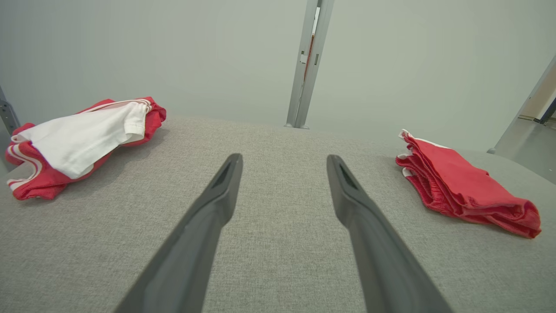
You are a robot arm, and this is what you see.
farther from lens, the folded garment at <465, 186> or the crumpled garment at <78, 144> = The folded garment.
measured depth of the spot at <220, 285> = 7 inches.
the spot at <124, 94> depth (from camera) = 28 inches.
